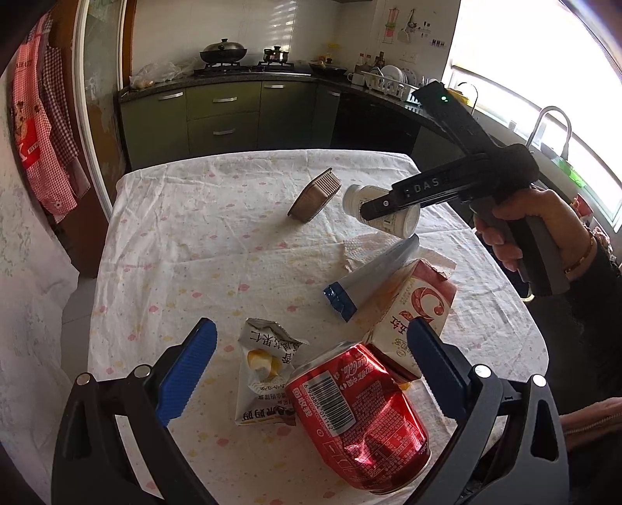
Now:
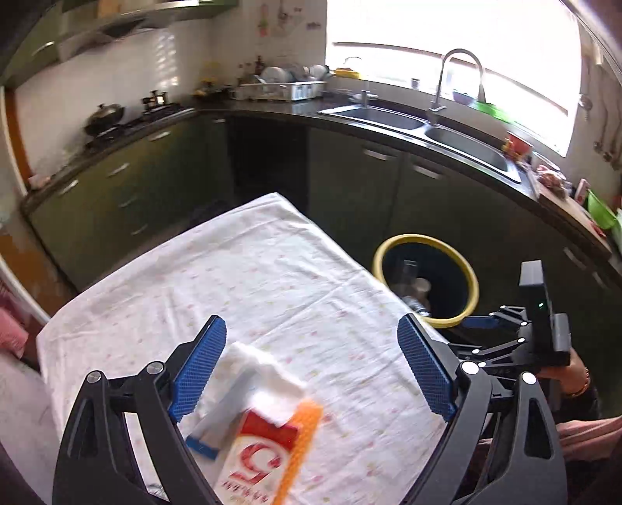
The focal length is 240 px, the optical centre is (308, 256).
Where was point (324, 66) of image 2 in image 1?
[439, 82]
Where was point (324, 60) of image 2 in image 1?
[440, 77]
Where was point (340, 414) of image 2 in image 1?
[459, 311]
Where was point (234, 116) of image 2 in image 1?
[353, 94]
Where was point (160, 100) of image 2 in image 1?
[281, 57]
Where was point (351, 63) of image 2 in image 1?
[463, 88]
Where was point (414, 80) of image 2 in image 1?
[512, 122]
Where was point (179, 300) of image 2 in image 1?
hidden
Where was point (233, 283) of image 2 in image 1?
hidden
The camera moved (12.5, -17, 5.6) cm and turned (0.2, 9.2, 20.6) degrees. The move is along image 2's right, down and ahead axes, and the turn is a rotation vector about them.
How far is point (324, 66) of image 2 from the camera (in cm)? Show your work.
In image 1: (439, 82)
Lens distortion: too large to triangulate
Depth ~ 106.6 cm
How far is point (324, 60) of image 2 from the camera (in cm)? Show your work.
In image 1: (440, 77)
Lens distortion: too large to triangulate
Depth ~ 108.2 cm
